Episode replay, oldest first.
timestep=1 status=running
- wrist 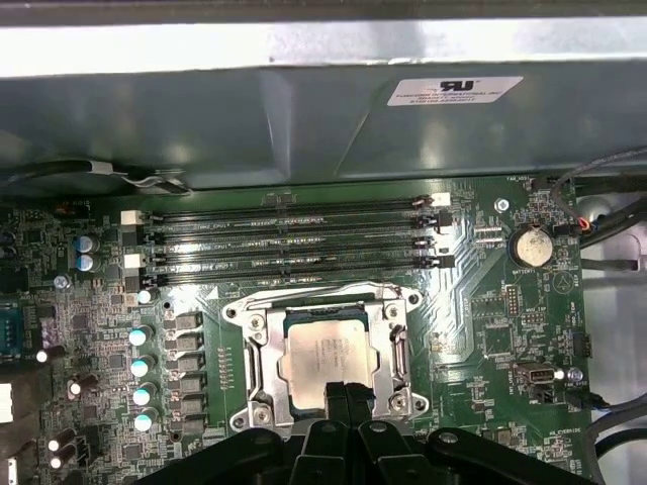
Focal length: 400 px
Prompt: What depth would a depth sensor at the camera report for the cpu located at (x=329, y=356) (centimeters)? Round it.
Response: 20 cm

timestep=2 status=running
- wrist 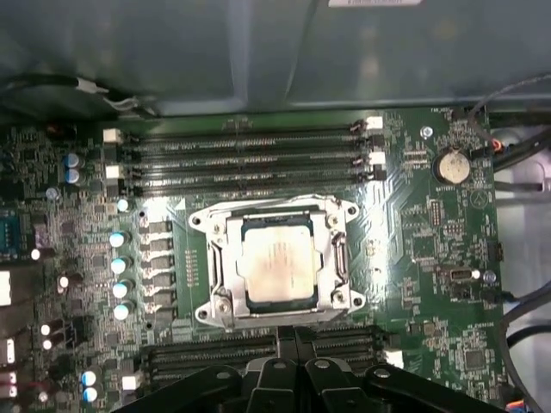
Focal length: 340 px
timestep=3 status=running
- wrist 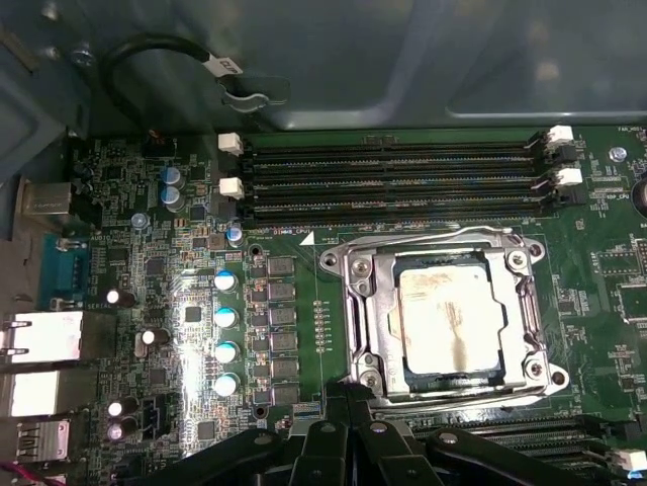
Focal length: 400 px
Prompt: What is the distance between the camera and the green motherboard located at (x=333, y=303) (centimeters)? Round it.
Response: 17 cm

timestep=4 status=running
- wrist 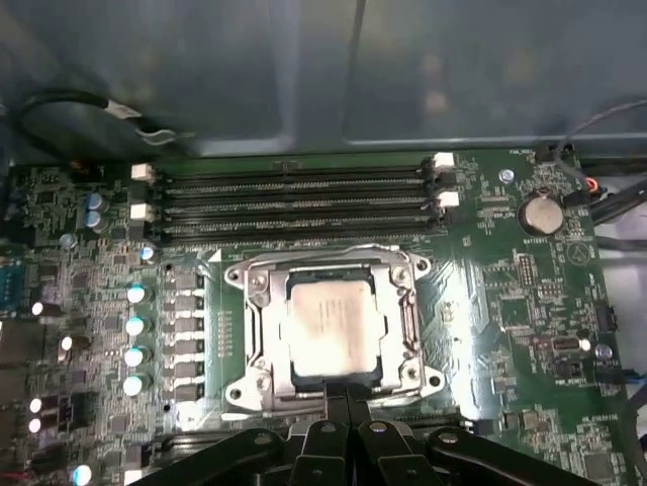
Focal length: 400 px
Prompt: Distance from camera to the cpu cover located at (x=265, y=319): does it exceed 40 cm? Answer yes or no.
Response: no

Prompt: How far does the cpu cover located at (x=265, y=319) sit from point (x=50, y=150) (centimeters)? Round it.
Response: 12 cm

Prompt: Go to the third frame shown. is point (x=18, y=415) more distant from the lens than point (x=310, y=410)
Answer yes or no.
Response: no

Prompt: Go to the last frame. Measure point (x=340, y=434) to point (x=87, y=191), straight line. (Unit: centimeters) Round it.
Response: 18 cm

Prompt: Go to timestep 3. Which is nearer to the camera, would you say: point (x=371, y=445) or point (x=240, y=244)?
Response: point (x=371, y=445)

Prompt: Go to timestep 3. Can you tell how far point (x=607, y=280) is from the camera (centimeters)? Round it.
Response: 18 cm

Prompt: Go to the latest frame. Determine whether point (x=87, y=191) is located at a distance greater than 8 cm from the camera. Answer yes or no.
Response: yes

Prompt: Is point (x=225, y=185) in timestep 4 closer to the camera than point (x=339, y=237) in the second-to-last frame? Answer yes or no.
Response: no

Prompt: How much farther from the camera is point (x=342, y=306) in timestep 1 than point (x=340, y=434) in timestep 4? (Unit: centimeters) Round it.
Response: 9 cm

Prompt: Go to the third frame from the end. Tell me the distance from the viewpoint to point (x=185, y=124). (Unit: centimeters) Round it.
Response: 20 cm

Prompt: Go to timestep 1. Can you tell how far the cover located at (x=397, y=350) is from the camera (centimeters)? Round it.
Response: 20 cm

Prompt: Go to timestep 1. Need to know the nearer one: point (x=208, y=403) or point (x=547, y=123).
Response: point (x=547, y=123)

